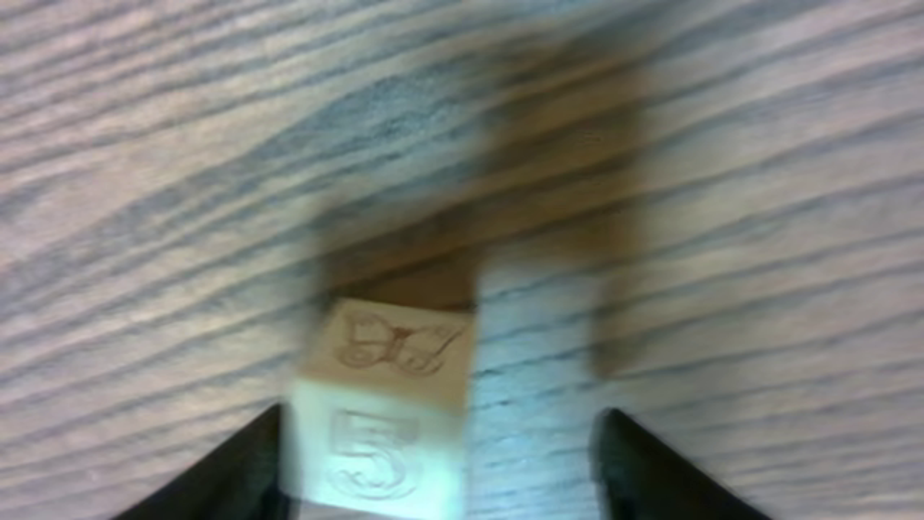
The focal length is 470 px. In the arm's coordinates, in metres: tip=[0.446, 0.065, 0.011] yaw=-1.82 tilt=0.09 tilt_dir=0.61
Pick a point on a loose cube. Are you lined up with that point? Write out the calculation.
Loose cube: pixel (383, 412)
Spot straight below the gripper: (456, 430)
Gap right in the image ≈ -0.012 m
Gap up in the image ≈ 0.014 m
Image right, in the arm's axes = (cos(yaw), sin(yaw)) = (cos(-1.82), sin(-1.82)) = (-0.247, -0.969)
Image up, in the arm's axes = (-sin(yaw), cos(yaw)) = (0.969, -0.247)
Move = gap right × image right + gap up × image up = -0.012 × (-0.247, -0.969) + 0.014 × (0.969, -0.247) = (0.017, 0.008) m
New position = tip + move = (0.446, 0.065) + (0.017, 0.008) = (0.463, 0.073) m
Distance to move = √(0.017² + 0.008²) = 0.019 m
Lined up (within 0.02 m)? 0.019 < 0.02, so yes
